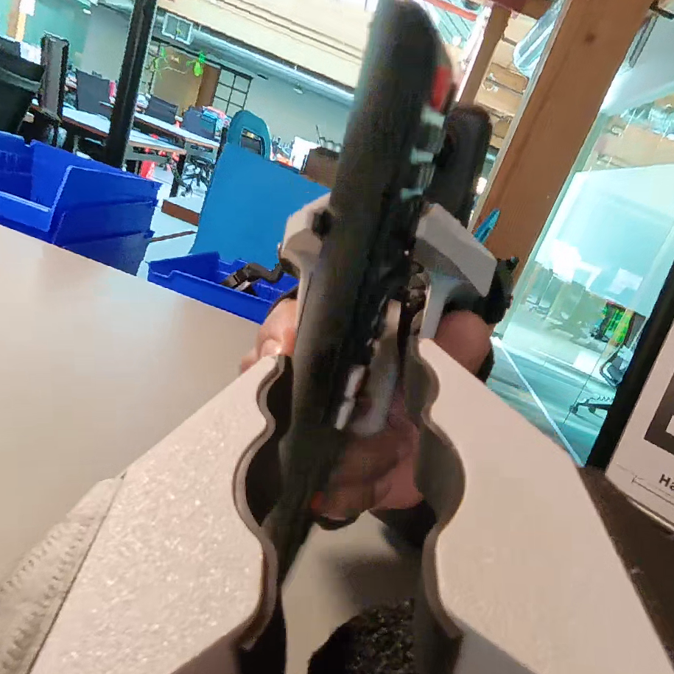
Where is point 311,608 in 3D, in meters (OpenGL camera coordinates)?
(-0.011, -0.124, -0.250)

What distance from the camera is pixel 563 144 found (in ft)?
5.315

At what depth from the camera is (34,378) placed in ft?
1.194

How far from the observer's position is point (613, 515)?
0.268 ft

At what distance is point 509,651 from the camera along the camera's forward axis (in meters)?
0.062

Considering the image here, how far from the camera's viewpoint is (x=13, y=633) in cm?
6.7

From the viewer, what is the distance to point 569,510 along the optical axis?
82mm

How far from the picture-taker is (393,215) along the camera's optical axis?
0.431 feet

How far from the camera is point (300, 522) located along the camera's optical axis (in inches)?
6.25

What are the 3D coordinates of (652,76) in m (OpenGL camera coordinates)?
(2.309, 1.817, -4.570)

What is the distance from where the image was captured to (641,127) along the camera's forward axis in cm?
484.1
